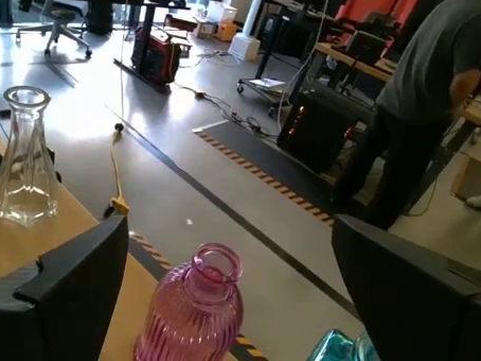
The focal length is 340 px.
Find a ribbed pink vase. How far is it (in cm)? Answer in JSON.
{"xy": [194, 297], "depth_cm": 20.0}
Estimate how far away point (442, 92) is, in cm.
152.6
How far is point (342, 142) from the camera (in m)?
2.63
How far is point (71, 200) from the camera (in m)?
0.38
